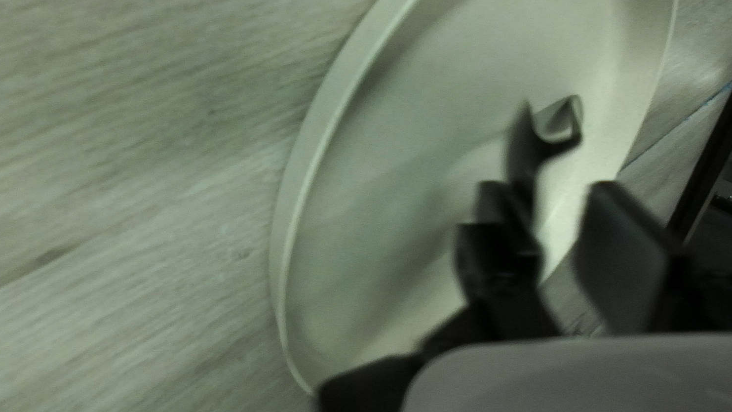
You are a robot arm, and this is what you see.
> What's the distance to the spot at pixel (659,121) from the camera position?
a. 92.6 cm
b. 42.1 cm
b. 42.1 cm
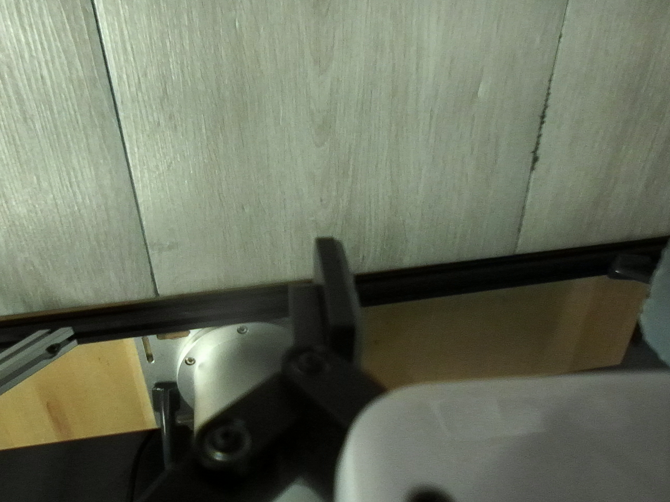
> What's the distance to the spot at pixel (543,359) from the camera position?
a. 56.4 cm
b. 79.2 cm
a. 56.4 cm
